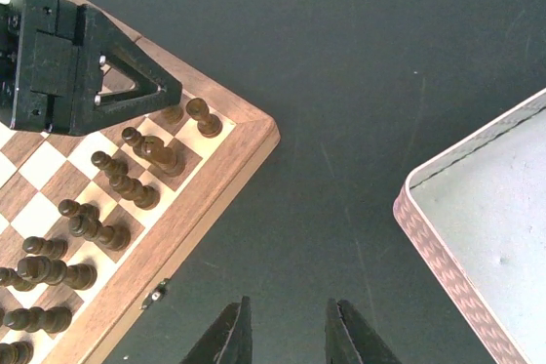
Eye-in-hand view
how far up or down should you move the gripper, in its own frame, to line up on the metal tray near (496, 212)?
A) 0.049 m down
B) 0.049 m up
A) 0.049 m down

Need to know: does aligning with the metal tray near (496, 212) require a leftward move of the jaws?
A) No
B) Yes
A) No

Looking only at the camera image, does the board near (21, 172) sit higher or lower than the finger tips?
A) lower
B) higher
B) higher

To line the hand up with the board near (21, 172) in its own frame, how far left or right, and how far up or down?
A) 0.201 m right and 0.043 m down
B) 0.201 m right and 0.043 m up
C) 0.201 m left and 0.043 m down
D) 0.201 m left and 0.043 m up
C) 0.201 m left and 0.043 m down

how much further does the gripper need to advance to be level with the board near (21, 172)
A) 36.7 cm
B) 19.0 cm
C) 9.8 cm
B) 19.0 cm

